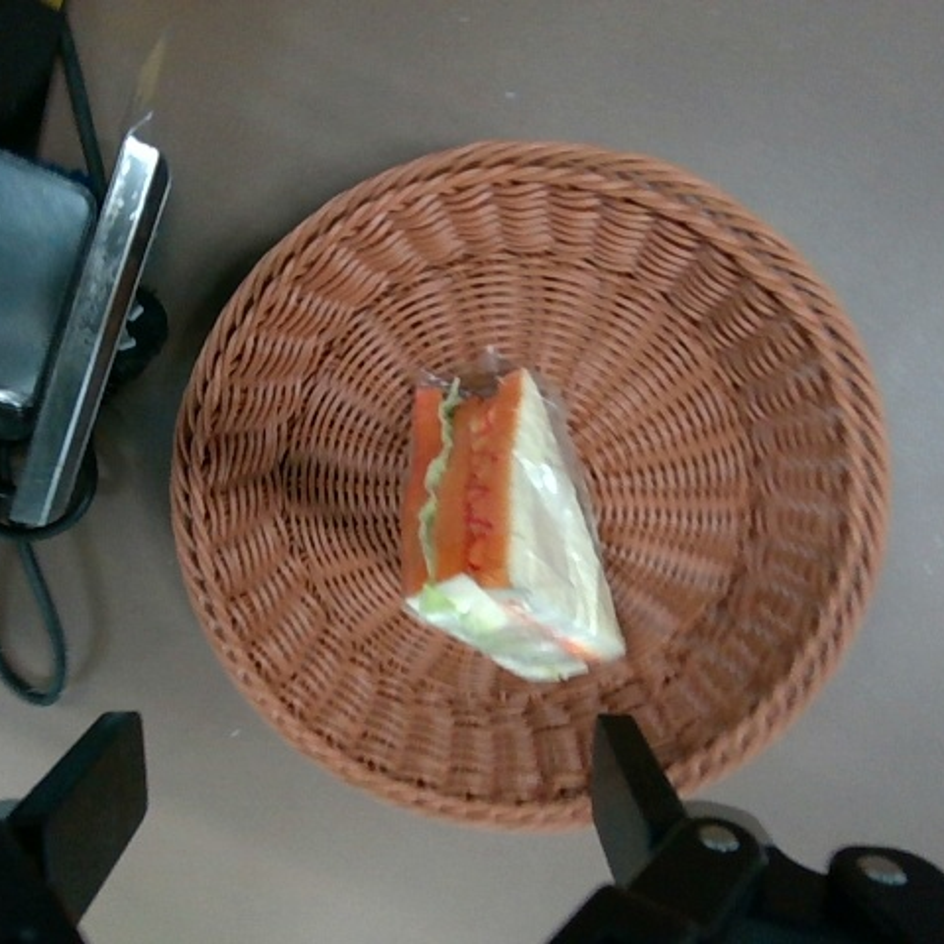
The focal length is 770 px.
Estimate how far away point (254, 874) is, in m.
0.432
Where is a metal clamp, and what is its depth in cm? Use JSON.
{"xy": [93, 337], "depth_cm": 28.2}
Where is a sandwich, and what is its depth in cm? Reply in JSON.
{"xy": [494, 524], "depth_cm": 25.2}
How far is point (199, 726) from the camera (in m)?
0.411
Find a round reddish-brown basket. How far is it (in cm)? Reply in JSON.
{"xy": [742, 356], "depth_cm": 32.0}
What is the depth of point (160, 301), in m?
0.357
